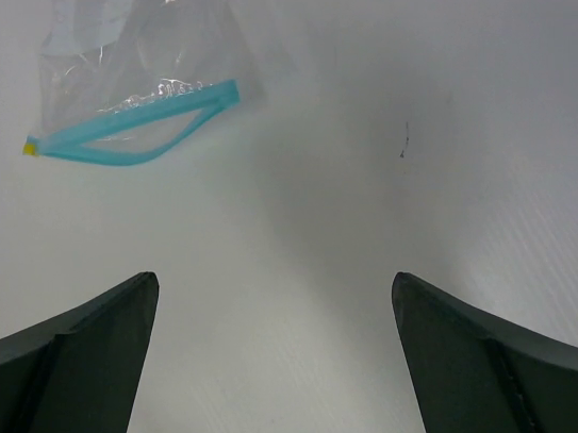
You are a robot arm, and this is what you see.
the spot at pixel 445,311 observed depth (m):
0.106
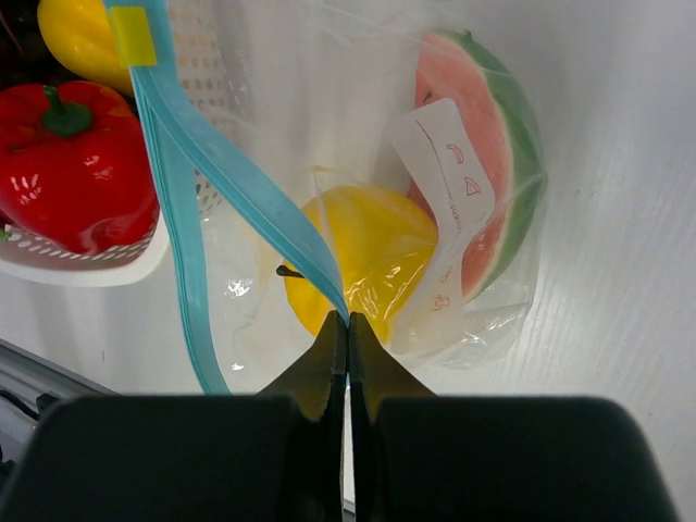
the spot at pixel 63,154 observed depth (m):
0.188
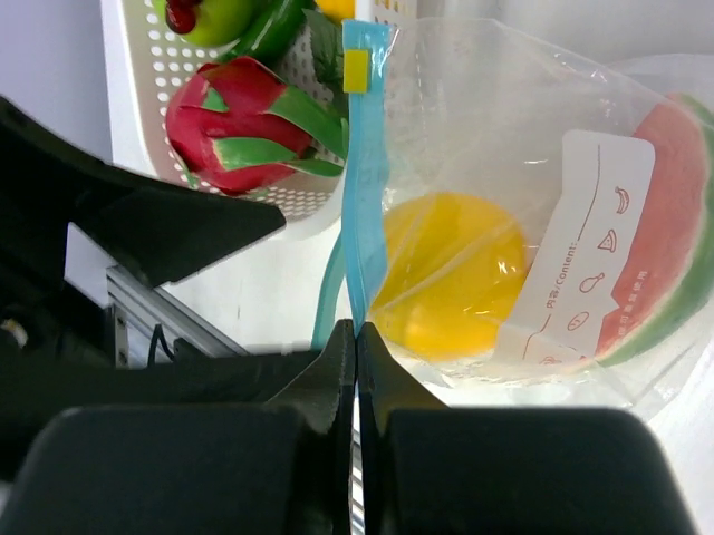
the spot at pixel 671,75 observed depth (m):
0.207
